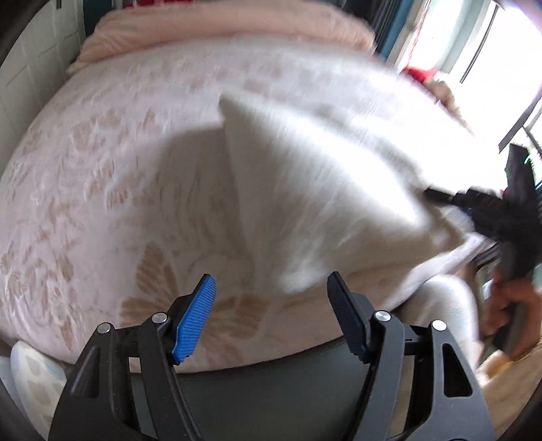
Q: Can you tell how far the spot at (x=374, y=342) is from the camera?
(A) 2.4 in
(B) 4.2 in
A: A
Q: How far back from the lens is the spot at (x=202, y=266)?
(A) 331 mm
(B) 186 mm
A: B
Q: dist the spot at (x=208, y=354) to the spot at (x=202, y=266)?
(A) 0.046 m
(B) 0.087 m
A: B
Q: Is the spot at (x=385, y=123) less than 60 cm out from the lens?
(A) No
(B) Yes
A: B
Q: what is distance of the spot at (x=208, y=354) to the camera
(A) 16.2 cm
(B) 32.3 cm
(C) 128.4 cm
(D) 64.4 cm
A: A
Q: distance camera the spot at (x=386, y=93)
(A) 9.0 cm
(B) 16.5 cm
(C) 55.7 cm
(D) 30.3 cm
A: C
